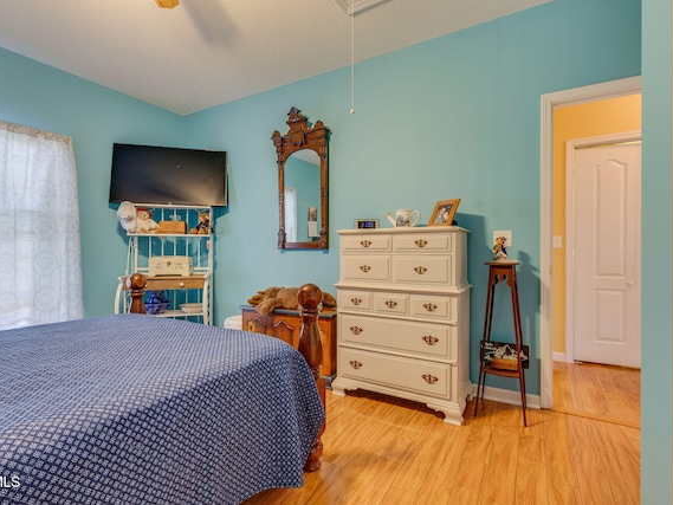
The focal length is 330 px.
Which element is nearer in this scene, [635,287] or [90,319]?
[90,319]

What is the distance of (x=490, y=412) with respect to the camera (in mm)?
2211

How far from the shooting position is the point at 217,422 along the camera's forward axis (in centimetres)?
100

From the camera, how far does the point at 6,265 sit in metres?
2.63

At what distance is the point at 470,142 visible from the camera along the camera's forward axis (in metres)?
2.46

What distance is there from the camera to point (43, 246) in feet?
9.29

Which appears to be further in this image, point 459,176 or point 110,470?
point 459,176

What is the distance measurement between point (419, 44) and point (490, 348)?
2385mm

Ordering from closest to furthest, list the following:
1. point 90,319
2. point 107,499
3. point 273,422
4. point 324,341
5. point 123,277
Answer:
point 107,499 < point 273,422 < point 90,319 < point 324,341 < point 123,277

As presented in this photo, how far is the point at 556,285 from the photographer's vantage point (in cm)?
330

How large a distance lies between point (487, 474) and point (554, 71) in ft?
8.09

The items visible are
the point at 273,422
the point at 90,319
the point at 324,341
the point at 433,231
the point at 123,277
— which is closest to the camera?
the point at 273,422

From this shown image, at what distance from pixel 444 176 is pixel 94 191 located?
3295mm

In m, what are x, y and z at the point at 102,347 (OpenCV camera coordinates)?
(-0.89, 0.36, 1.25)

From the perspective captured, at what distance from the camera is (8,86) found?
2671mm

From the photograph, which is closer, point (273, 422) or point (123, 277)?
point (273, 422)

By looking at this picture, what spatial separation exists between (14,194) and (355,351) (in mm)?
3039

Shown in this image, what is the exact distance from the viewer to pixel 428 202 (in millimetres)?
2607

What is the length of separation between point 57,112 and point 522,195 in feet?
12.9

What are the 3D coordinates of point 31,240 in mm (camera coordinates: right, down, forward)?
(-2571, -99, 2777)

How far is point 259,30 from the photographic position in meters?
2.45

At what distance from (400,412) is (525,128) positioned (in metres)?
2.12

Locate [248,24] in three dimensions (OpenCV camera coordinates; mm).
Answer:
(-632, -1648, 2384)
